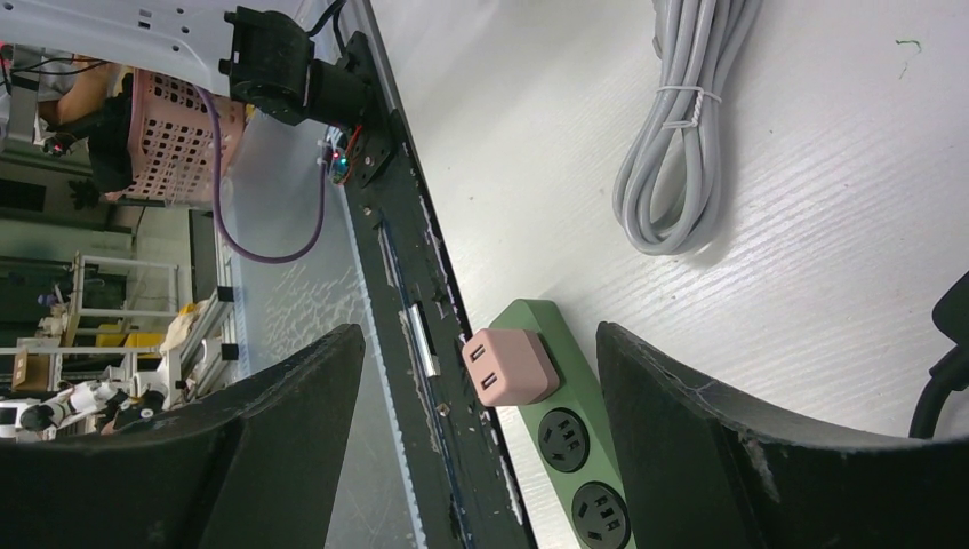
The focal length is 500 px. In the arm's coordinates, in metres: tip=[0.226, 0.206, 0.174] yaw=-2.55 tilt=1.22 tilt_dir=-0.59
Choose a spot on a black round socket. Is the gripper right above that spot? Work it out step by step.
Black round socket: at (563, 435)
Spot straight below the gripper: (701, 343)
Error right in the picture ≈ -0.071 m
Error up in the picture ≈ -0.052 m
Picture right, in the arm's axes = (cos(yaw), sin(yaw)) = (cos(-2.55), sin(-2.55)) = (-0.830, -0.558)
Picture up, in the arm's axes = (-sin(yaw), cos(yaw)) = (0.558, -0.830)
Move = error right * picture right + error up * picture up = -0.071 * (-0.830, -0.558) + (-0.052) * (0.558, -0.830) = (0.030, 0.083) m
Goal = tip + move = (0.226, 0.206) + (0.030, 0.083) = (0.256, 0.289) m
Distance to move = sqrt(0.030^2 + 0.083^2) = 0.088 m
Lined up (within 0.02 m)? 0.088 >= 0.02, so no
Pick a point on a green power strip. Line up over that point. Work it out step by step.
Green power strip: at (529, 315)
Spot straight below the gripper: (701, 343)
Error right in the picture ≈ -0.097 m
Error up in the picture ≈ 0.019 m
Picture right, in the arm's axes = (cos(yaw), sin(yaw)) = (cos(-2.55), sin(-2.55)) = (-0.830, -0.558)
Picture up, in the arm's axes = (-sin(yaw), cos(yaw)) = (0.558, -0.830)
Move = error right * picture right + error up * picture up = -0.097 * (-0.830, -0.558) + 0.019 * (0.558, -0.830) = (0.091, 0.038) m
Goal = tip + move = (0.226, 0.206) + (0.091, 0.038) = (0.317, 0.244) m
Distance to move = sqrt(0.091^2 + 0.038^2) = 0.099 m
Lined up before the move (within 0.02 m)? 0.099 >= 0.02, so no
